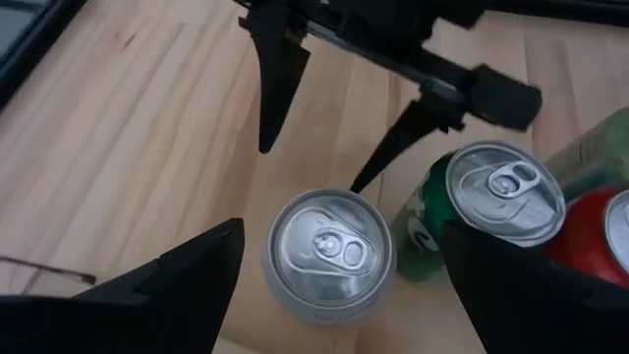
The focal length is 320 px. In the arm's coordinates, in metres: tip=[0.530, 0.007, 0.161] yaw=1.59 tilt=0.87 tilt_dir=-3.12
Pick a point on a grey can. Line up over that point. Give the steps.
Grey can: pixel (328, 257)
Going straight down, the gripper lands at: (340, 267)
Error right in the image ≈ -0.005 m
Error up in the image ≈ 0.004 m
Image right, in the arm's axes = (cos(yaw), sin(yaw)) = (cos(1.59), sin(1.59)) = (-0.019, 1.000)
Image up, in the arm's axes = (-sin(yaw), cos(yaw)) = (-1.000, -0.019)
Move = error right × image right + error up × image up = -0.005 × (-0.019, 1.000) + 0.004 × (-1.000, -0.019) = (-0.004, -0.005) m
New position = tip + move = (0.530, 0.007) + (-0.004, -0.005) = (0.526, 0.002) m
Distance to move = √((-0.004)² + (-0.005)²) = 0.006 m
Already lined up (within 0.02 m)? 0.006 < 0.02, so yes
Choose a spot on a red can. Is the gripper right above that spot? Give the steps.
Red can: pixel (588, 247)
Going straight down, the gripper lands at: (340, 267)
Error right in the image ≈ 0.116 m
Error up in the image ≈ 0.008 m
Image right, in the arm's axes = (cos(yaw), sin(yaw)) = (cos(1.59), sin(1.59)) = (-0.019, 1.000)
Image up, in the arm's axes = (-sin(yaw), cos(yaw)) = (-1.000, -0.019)
Move = error right × image right + error up × image up = 0.116 × (-0.019, 1.000) + 0.008 × (-1.000, -0.019) = (-0.010, 0.116) m
New position = tip + move = (0.530, 0.007) + (-0.010, 0.116) = (0.520, 0.123) m
Distance to move = √((-0.010)² + 0.116²) = 0.116 m
Lined up (within 0.02 m)? 0.116 ≥ 0.02, so no
